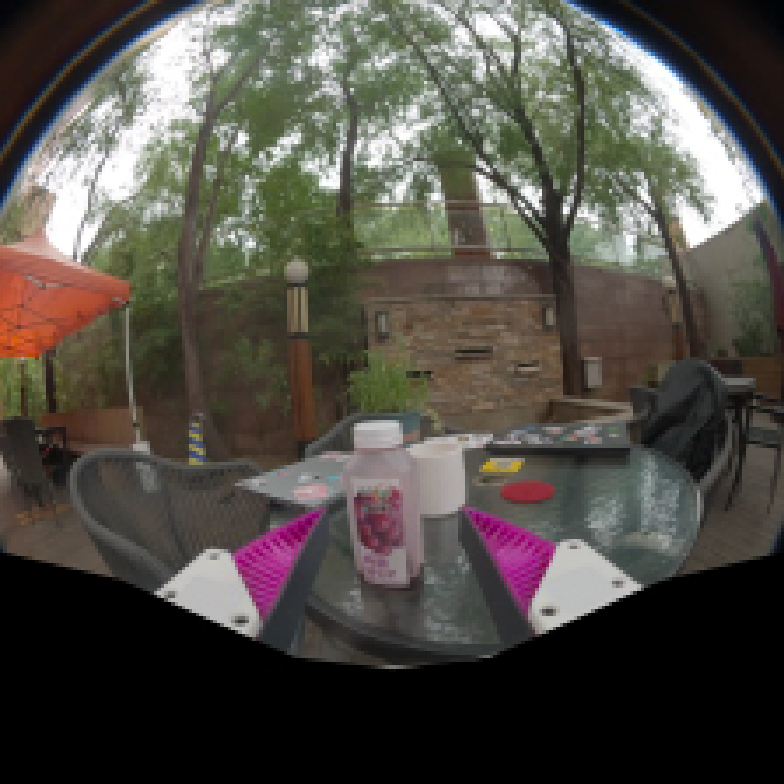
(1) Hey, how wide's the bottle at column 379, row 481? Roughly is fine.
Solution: Approx. 58 millimetres.
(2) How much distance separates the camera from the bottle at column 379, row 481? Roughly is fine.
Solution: Approx. 229 millimetres.
